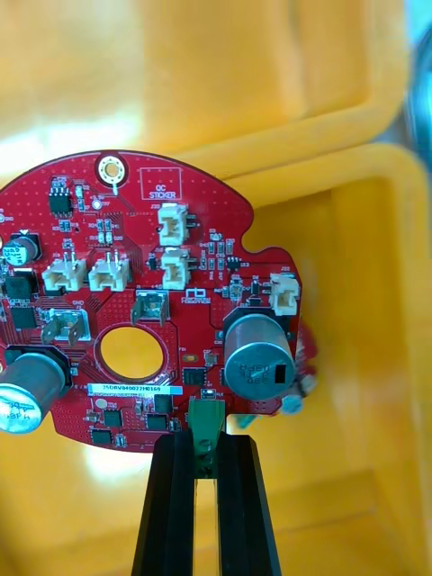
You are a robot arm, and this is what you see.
In terms of distance to the camera, which is greater: the point at (x=36, y=557) or the point at (x=378, y=436)?
(A) the point at (x=378, y=436)
(B) the point at (x=36, y=557)
=> (B)
In terms of distance to the camera, which is greater: the point at (x=340, y=405) or the point at (x=76, y=33)?
(A) the point at (x=340, y=405)
(B) the point at (x=76, y=33)
=> (A)
In terms of distance to the camera, which is greater: the point at (x=18, y=121) or the point at (x=347, y=126)?
(A) the point at (x=18, y=121)
(B) the point at (x=347, y=126)
=> (A)
Give me the depth of the point at (x=122, y=19).
(A) 83 mm
(B) 125 mm
(C) 55 mm
(D) 188 mm
=> (D)
Estimate the true distance between the point at (x=18, y=121) and the point at (x=347, y=126).
(A) 86 mm
(B) 42 mm
(C) 176 mm
=> (C)
